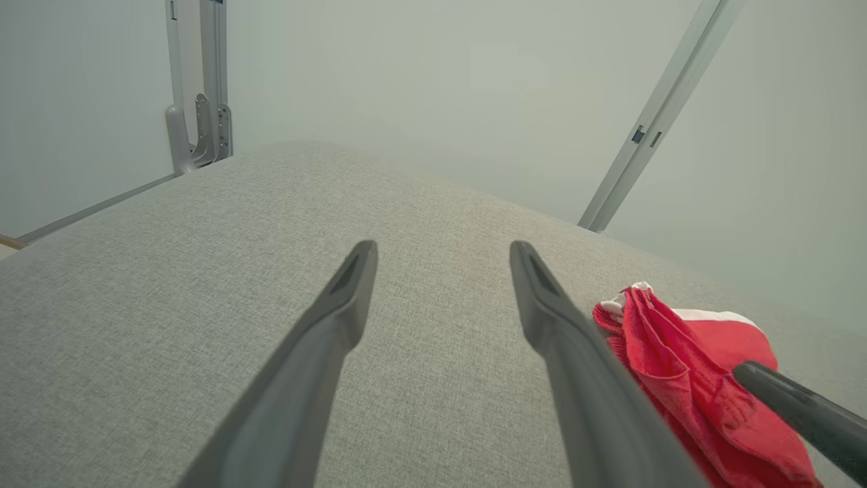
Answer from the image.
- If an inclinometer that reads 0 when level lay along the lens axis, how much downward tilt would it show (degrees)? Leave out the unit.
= 38
